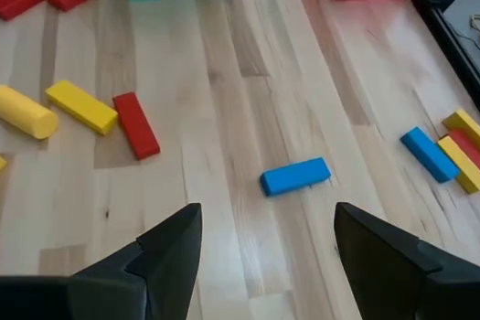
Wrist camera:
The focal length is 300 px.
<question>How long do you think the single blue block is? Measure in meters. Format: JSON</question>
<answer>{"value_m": 0.079}</answer>
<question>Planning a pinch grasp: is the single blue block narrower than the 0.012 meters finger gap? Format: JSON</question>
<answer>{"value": false}</answer>
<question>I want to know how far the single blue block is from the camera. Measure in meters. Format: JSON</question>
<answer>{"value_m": 0.321}</answer>
